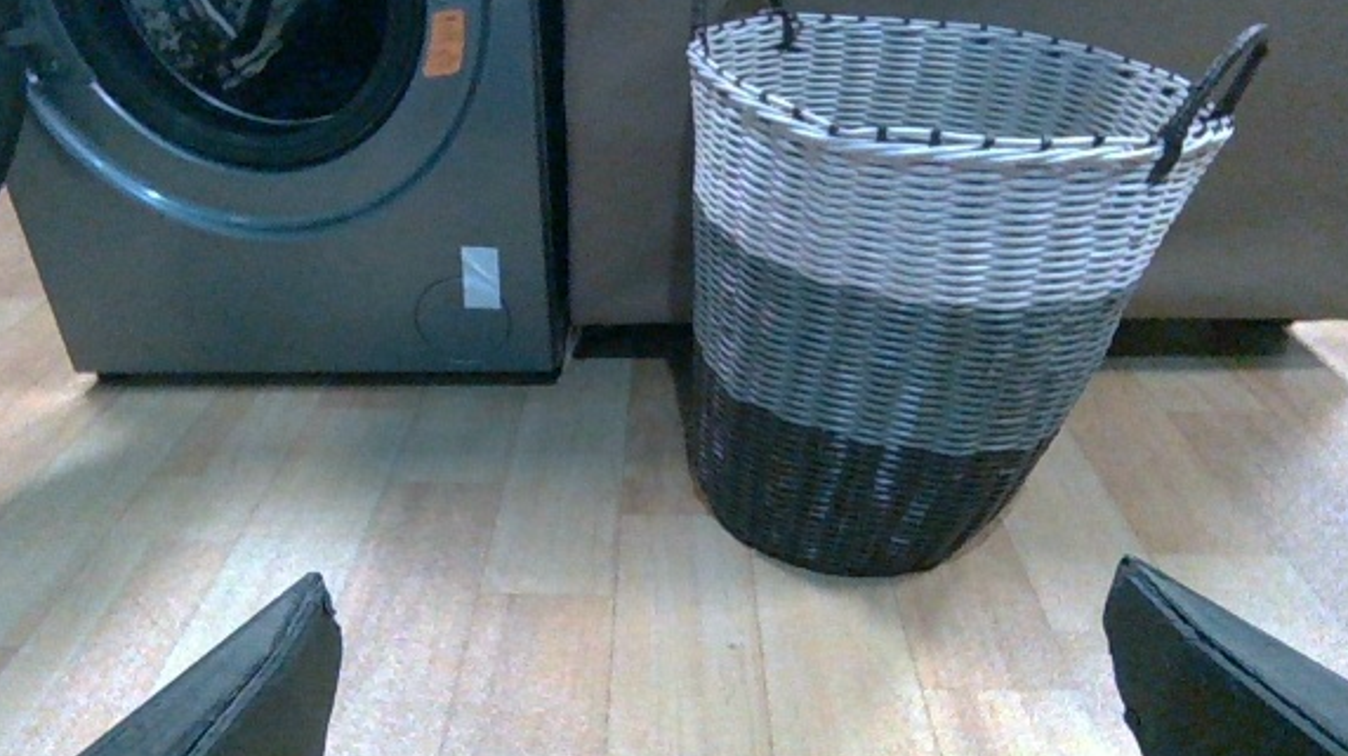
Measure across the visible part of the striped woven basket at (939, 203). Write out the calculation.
Real size ≈ 52.5 cm
Opposite edges: (888, 572), (980, 26)
Apparent size = sqrt((980 - 888)^2 + (572 - 26)^2) = 554 px
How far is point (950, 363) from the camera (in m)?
0.72
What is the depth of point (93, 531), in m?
0.94
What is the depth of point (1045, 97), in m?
0.89
